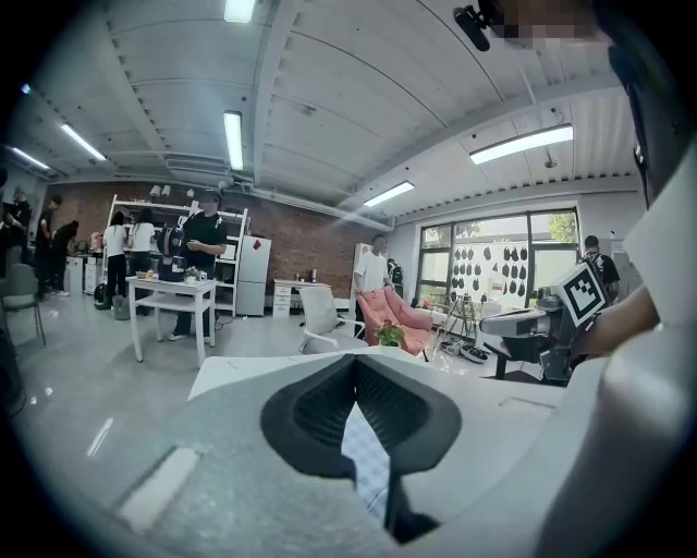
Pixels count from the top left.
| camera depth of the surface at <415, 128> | 156.4cm |
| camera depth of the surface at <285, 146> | 210.0cm |
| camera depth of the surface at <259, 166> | 237.3cm |
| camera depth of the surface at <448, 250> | 364.3cm |
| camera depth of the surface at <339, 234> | 432.8cm |
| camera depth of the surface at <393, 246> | 493.3cm |
